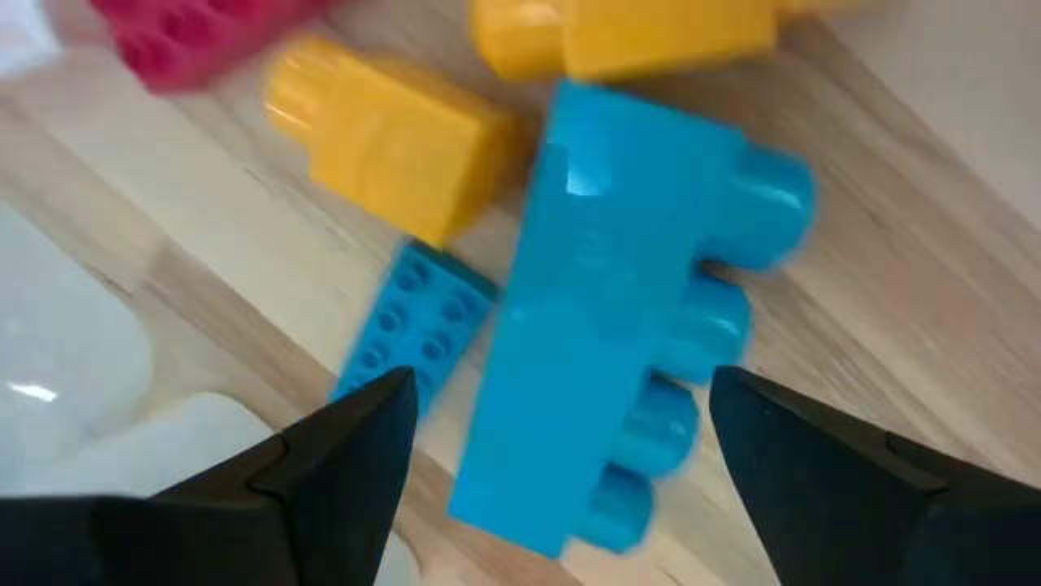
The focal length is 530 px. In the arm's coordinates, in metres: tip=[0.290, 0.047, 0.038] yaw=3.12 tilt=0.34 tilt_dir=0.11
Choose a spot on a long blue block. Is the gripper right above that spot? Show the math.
Long blue block: pixel (618, 327)
Going straight down, the gripper lands at: (592, 350)
Error right in the image ~ 0.006 m
Error up in the image ~ 0.006 m
Image right, in the arm's axes = (cos(yaw), sin(yaw)) = (cos(3.12), sin(3.12)) = (-1.000, 0.022)
Image up, in the arm's axes = (-sin(yaw), cos(yaw)) = (-0.022, -1.000)
Move = error right * image right + error up * image up = 0.006 * (-1.000, 0.022) + 0.006 * (-0.022, -1.000) = (-0.006, -0.006) m
Target = tip + move = (0.290, 0.047) + (-0.006, -0.006) = (0.284, 0.041) m
Distance to move = sqrt((-0.006)**2 + (-0.006)**2) = 0.008 m
Lined up (within 0.02 m)? 0.008 < 0.02, so yes
